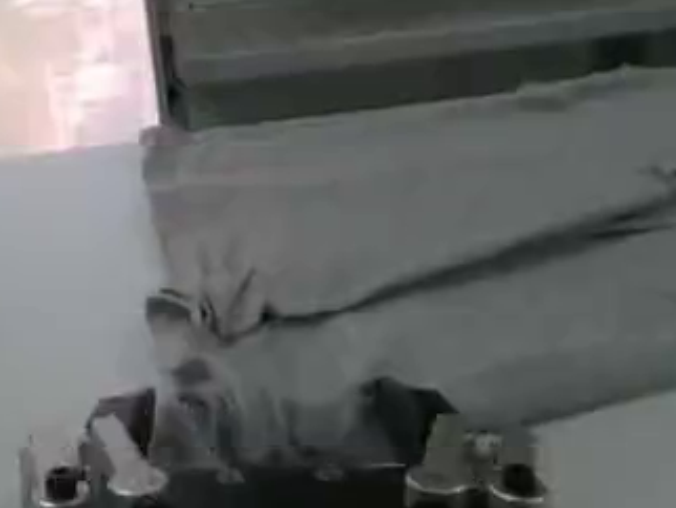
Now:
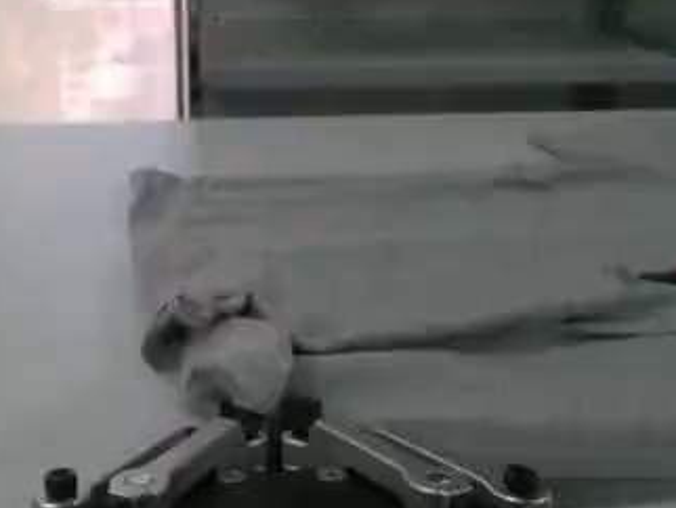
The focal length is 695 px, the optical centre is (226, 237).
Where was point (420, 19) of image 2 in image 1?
out of view
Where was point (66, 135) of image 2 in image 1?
out of view
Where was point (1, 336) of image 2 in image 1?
out of view
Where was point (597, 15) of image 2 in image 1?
out of view
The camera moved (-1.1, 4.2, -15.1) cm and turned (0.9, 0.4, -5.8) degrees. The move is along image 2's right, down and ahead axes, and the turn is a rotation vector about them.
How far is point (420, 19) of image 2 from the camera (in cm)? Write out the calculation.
Match in image 1: out of view, so can't triangulate
Depth: about 151.7 cm
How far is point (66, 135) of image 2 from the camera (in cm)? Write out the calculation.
Match in image 1: out of view, so can't triangulate
Depth: about 60.3 cm
